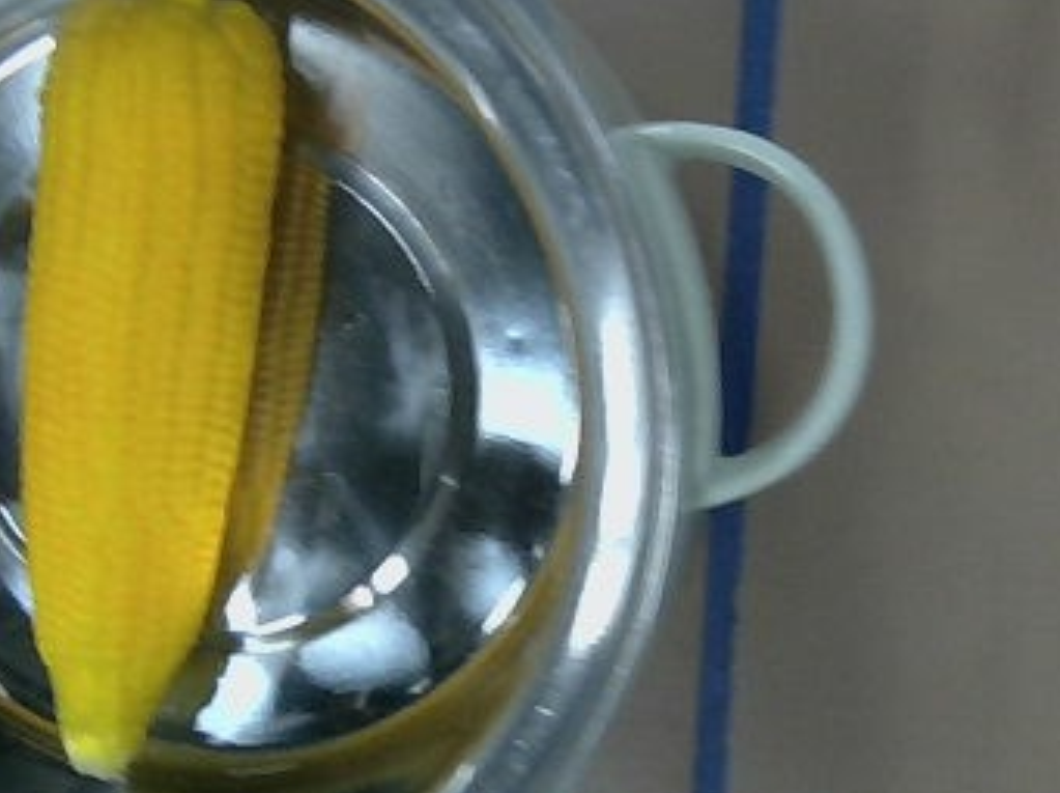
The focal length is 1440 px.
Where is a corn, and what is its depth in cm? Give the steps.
Pixel: (160, 144)
Edge pixels: (26, 354), (249, 375)
Apparent size = sqrt((249 - 26)^2 + (375 - 354)^2) = 224 px
Physical size ≈ 4.7 cm
Depth = focal length * physical size / apparent size = 1440 * 4.7 / 224 = 30.2 cm
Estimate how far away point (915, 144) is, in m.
0.377
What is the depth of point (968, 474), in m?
0.389
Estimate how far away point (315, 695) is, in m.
0.375
